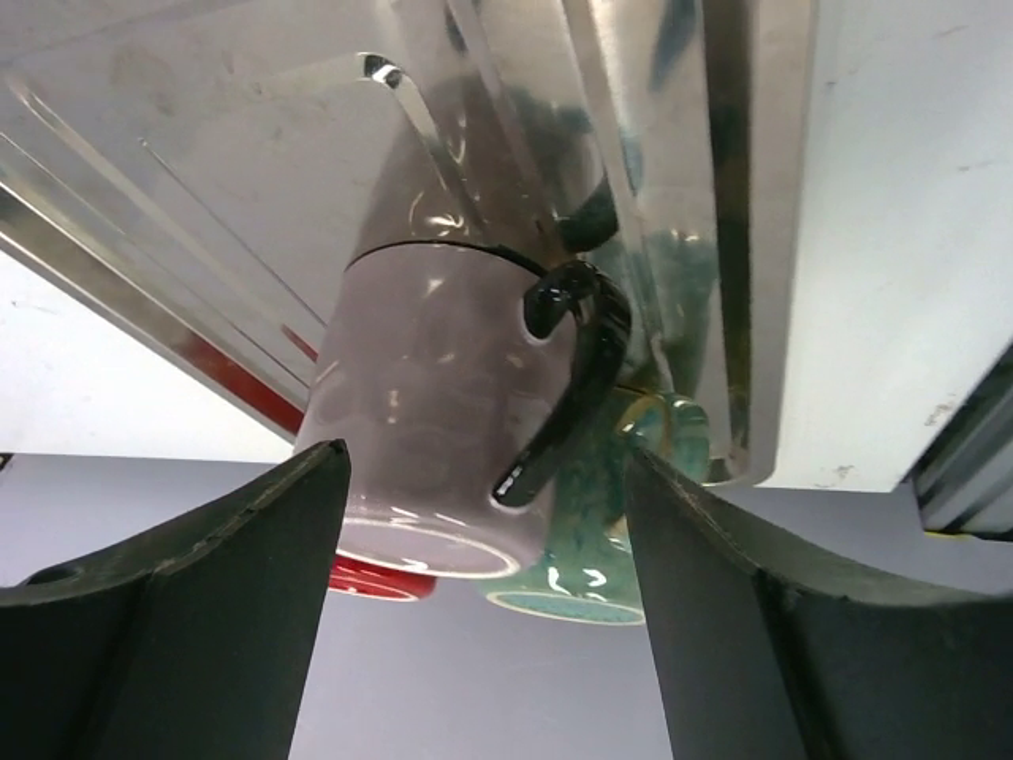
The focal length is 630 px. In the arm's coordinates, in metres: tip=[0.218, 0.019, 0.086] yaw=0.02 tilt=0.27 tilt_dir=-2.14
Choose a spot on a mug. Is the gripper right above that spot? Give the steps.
Mug: at (469, 363)
Spot straight below the gripper: (528, 221)
Offset right in the picture ≈ -0.010 m
Offset up in the picture ≈ -0.015 m
Picture right, in the arm's axes = (cos(yaw), sin(yaw)) = (cos(0.02), sin(0.02)) = (1.000, 0.020)
Picture up, in the arm's axes = (-sin(yaw), cos(yaw)) = (-0.020, 1.000)
Move = offset right * picture right + offset up * picture up = -0.010 * (1.000, 0.020) + (-0.015) * (-0.020, 1.000) = (-0.010, -0.015) m
Target = tip + move = (0.218, 0.019) + (-0.010, -0.015) = (0.208, 0.004) m
Length of the move = sqrt((-0.010)^2 + (-0.015)^2) = 0.018 m
Lined up (within 0.02 m)? 0.018 < 0.02, so yes
